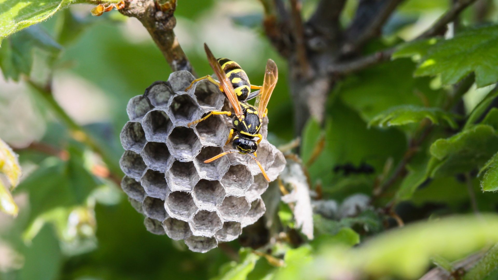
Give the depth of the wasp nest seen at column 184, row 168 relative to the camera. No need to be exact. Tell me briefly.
Looks like 10 cm.
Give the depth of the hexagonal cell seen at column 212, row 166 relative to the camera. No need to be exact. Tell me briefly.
Looks like 10 cm.
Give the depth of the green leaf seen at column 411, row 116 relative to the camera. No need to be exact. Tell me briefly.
Looks like 10 cm.
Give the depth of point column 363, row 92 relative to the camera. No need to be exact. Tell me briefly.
Looks like 13 cm.
